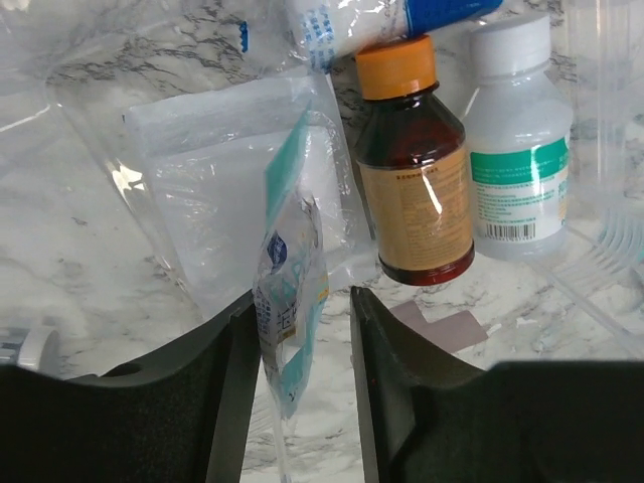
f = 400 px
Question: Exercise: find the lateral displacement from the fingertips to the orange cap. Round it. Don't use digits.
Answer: three centimetres to the right

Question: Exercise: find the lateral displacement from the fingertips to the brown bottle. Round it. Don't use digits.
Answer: four centimetres to the right

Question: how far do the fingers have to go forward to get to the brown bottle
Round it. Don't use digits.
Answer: four centimetres

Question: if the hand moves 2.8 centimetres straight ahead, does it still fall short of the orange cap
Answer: yes

